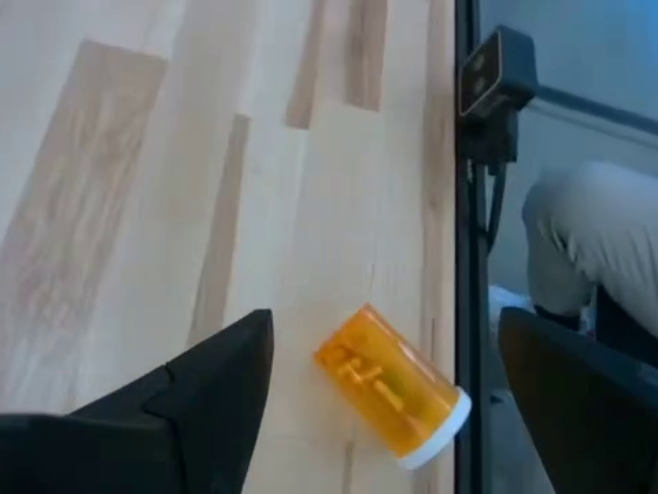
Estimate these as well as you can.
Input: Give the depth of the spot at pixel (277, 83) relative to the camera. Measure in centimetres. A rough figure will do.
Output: 28 cm
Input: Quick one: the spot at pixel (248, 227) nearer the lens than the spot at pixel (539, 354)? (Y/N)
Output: N
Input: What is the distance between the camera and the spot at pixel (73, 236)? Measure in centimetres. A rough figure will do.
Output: 22 cm
